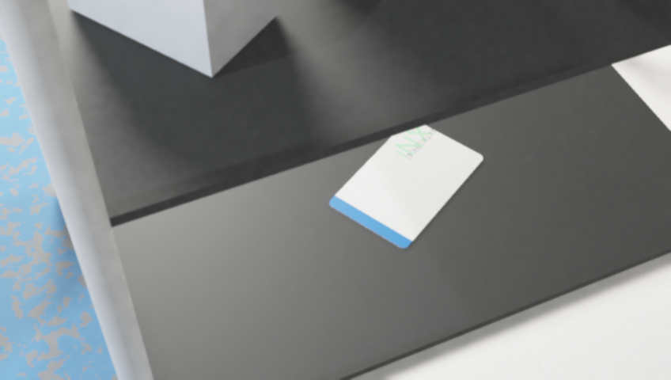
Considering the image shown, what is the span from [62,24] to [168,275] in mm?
179

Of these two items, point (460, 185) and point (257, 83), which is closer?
point (257, 83)

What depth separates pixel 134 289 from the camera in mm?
517

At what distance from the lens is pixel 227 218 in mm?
549

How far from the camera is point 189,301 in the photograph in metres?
0.513

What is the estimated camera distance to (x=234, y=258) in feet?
1.742

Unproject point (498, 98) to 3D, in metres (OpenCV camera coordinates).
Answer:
(0.062, -0.035, 0.366)

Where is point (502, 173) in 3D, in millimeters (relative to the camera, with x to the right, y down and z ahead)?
(99, -10, 572)

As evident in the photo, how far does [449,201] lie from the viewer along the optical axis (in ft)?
1.832

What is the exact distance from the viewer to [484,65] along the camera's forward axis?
0.373 metres

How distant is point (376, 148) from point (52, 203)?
194 millimetres

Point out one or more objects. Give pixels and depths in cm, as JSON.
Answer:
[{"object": "card", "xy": [406, 184], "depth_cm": 56.5}]

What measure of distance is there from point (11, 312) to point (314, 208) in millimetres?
175

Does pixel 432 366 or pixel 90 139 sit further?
pixel 432 366

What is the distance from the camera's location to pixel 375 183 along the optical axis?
565 mm

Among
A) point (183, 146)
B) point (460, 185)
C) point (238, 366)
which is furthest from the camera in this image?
point (460, 185)

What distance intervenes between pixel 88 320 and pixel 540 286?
9.59 inches

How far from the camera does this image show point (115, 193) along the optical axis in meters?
0.330
